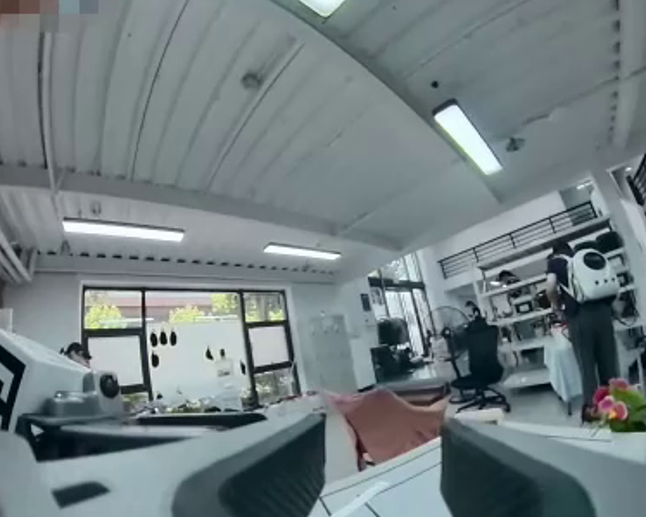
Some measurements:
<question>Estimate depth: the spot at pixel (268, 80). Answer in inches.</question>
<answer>Looks like 67.5 inches.</answer>
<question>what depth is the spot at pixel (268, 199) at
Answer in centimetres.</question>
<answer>I'd say 304.8 centimetres.</answer>
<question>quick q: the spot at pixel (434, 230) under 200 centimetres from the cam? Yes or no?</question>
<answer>No</answer>
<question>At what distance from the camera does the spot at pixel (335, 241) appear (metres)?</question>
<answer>I'd estimate 4.131 metres.</answer>
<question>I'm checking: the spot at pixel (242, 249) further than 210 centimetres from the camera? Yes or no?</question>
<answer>Yes</answer>
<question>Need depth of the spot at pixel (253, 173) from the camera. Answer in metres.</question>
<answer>2.606 metres, roughly.</answer>
